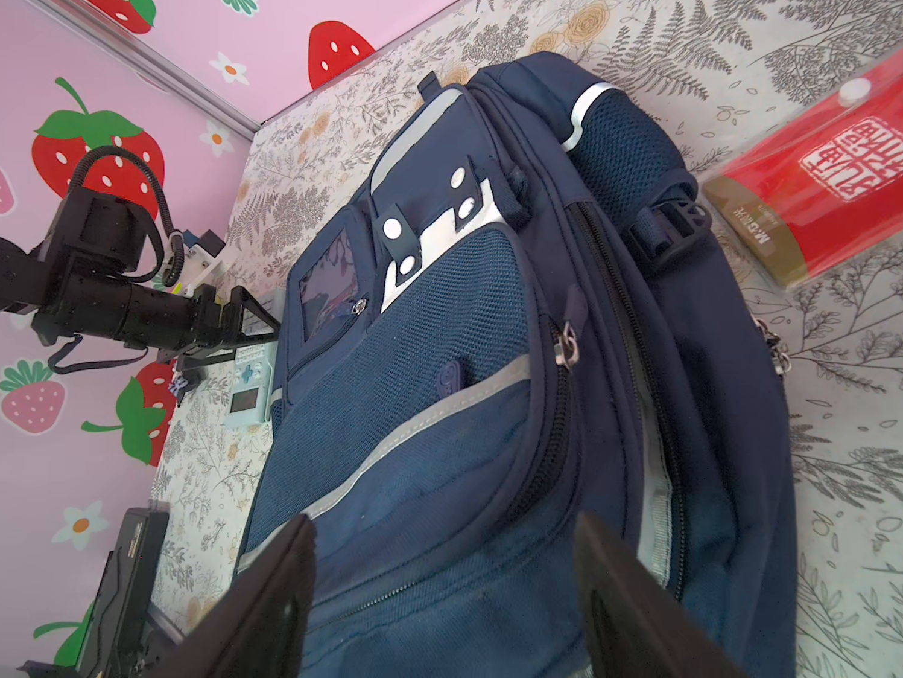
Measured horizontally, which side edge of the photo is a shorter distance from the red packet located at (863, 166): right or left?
right
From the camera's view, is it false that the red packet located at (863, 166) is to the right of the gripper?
no
